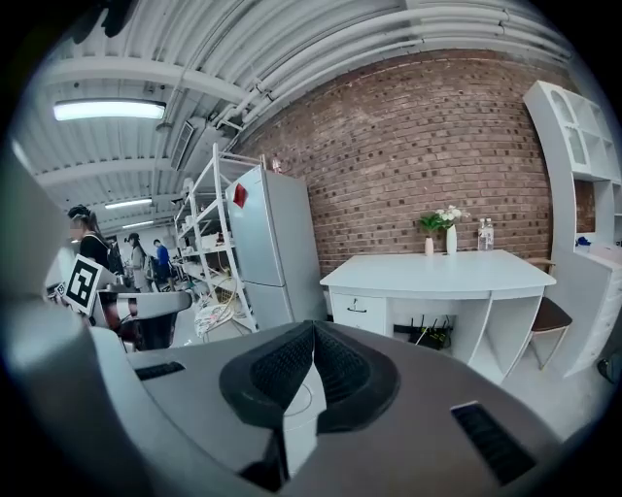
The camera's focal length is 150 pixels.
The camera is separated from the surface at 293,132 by 135.4 centimeters.
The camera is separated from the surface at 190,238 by 307.5 centimeters.
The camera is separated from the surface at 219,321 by 93.4 centimeters.
